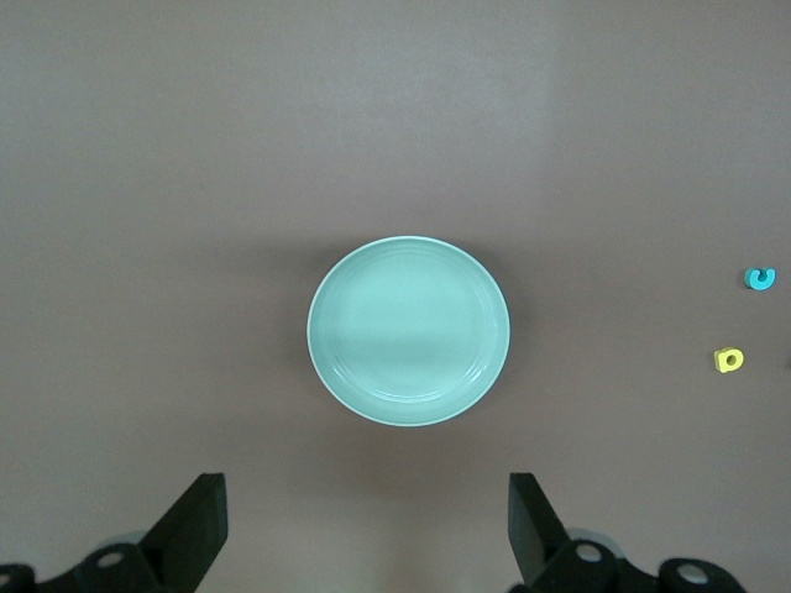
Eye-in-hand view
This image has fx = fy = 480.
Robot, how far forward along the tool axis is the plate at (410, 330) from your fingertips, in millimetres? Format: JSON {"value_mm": 328}
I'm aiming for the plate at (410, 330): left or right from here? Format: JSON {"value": "right"}
